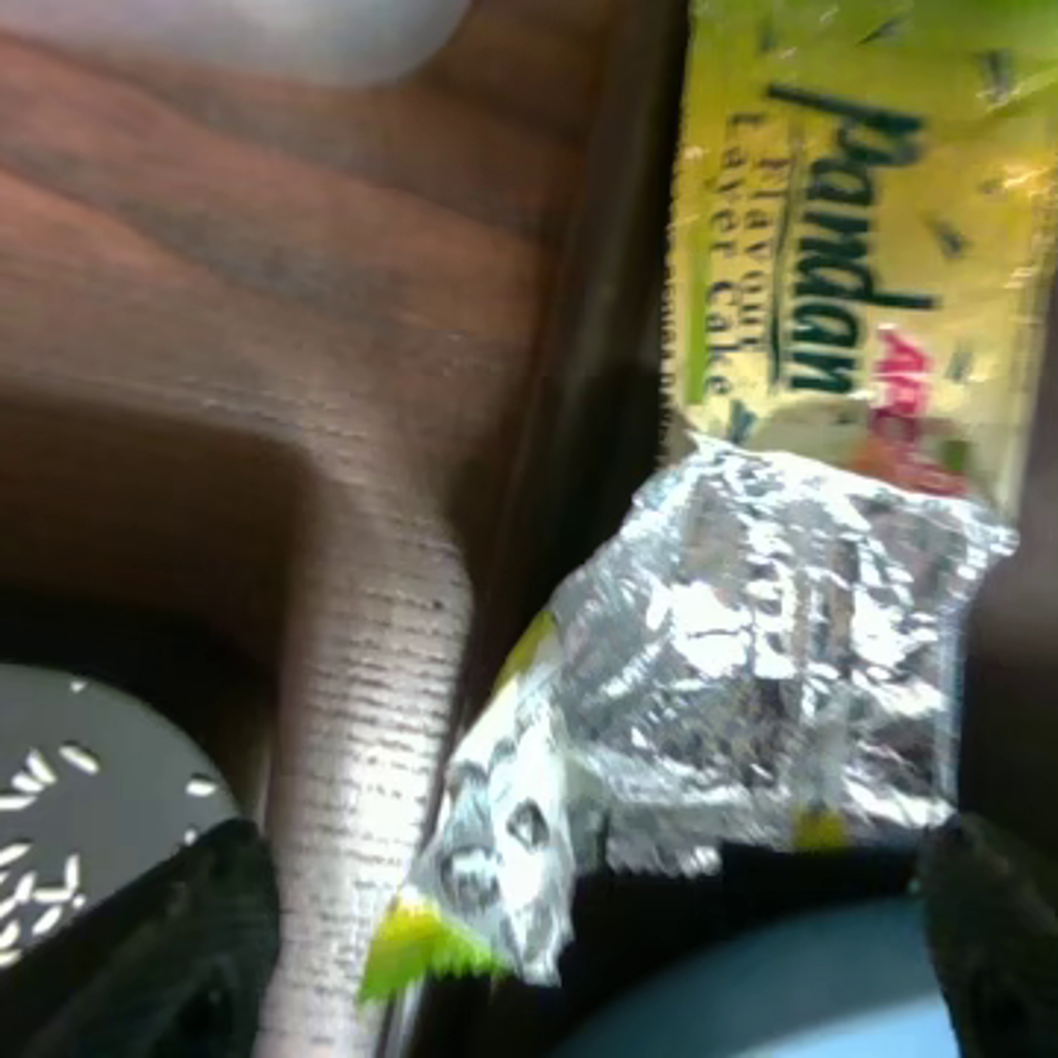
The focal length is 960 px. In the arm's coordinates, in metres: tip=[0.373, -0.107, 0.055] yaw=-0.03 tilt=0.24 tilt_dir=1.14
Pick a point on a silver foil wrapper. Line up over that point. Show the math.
Silver foil wrapper: pixel (724, 703)
Going straight down, the gripper lands at: (563, 743)
Gap right in the picture ~ 0.025 m
Gap up in the picture ~ -0.001 m
Picture right, in the arm's axes = (cos(yaw), sin(yaw)) = (cos(-0.03), sin(-0.03)) = (1.000, -0.030)
Picture up, in the arm's axes = (-sin(yaw), cos(yaw)) = (0.030, 1.000)
Move = gap right * picture right + gap up * picture up = 0.025 * (1.000, -0.030) + (-0.001) * (0.030, 1.000) = (0.025, -0.002) m
Target = tip + move = (0.373, -0.107) + (0.025, -0.002) = (0.398, -0.109) m
Distance to move = sqrt(0.025**2 + (-0.002)**2) = 0.025 m
Lined up before the move (within 0.02 m)? 0.025 >= 0.02, so no
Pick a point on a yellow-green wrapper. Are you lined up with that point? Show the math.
Yellow-green wrapper: pixel (883, 113)
Going straight down, the gripper lands at: (563, 743)
Gap right in the picture ~ 0.039 m
Gap up in the picture ~ 0.078 m
Picture right, in the arm's axes = (cos(yaw), sin(yaw)) = (cos(-0.03), sin(-0.03)) = (1.000, -0.030)
Picture up, in the arm's axes = (-sin(yaw), cos(yaw)) = (0.030, 1.000)
Move = gap right * picture right + gap up * picture up = 0.039 * (1.000, -0.030) + 0.078 * (0.030, 1.000) = (0.041, 0.077) m
Target = tip + move = (0.373, -0.107) + (0.041, 0.077) = (0.414, -0.030) m
Distance to move = sqrt(0.041**2 + 0.077**2) = 0.087 m
Lined up (within 0.02 m)? 0.087 >= 0.02, so no
